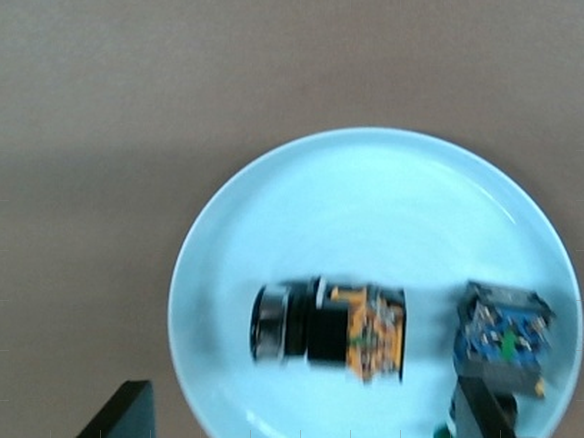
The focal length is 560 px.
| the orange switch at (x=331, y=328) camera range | 236 mm |
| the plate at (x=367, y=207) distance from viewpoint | 250 mm |
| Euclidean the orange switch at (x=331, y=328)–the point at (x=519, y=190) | 97 mm |
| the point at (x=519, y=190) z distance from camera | 221 mm |
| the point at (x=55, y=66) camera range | 267 mm |
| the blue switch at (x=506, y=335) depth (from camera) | 227 mm |
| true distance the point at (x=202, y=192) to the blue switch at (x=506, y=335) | 150 mm |
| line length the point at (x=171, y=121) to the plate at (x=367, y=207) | 100 mm |
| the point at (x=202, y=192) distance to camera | 268 mm |
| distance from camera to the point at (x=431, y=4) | 229 mm |
